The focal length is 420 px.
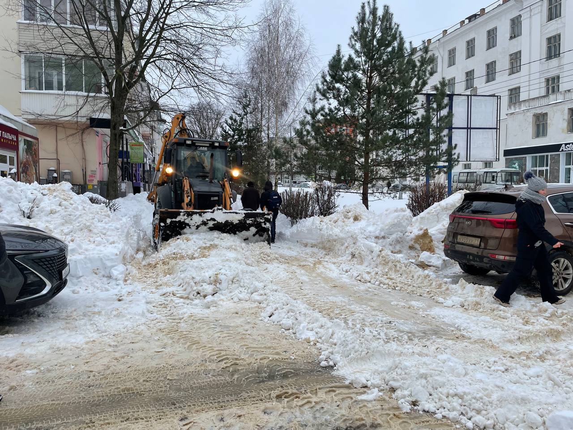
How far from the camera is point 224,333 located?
486cm

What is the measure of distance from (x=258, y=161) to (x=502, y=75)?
2955 cm

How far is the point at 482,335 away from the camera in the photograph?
15.8 feet

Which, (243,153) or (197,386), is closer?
(197,386)

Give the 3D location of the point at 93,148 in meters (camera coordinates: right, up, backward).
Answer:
(-10.60, 3.68, -23.05)

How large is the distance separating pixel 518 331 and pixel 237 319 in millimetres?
3371

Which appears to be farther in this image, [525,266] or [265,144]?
[265,144]

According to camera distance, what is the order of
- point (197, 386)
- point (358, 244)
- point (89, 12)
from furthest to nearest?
point (89, 12)
point (358, 244)
point (197, 386)

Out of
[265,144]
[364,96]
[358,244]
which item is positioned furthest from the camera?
[265,144]

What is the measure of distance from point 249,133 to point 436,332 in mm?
20268

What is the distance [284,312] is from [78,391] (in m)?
2.56

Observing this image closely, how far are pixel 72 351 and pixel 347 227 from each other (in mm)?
8335

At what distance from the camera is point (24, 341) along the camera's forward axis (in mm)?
4504

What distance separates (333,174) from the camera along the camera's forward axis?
14.5 m

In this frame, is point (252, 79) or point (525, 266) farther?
point (252, 79)

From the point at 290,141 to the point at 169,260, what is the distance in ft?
26.1

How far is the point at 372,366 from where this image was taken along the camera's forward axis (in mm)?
3949

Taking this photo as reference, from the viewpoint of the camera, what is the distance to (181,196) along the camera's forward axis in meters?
11.1

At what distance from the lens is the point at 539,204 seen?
6023 millimetres

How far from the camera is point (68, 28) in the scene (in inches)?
679

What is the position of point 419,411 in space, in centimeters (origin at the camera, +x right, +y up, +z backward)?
(102, -150, -321)

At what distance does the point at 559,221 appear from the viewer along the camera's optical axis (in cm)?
671

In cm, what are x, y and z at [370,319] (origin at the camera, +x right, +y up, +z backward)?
(108, -133, -536)
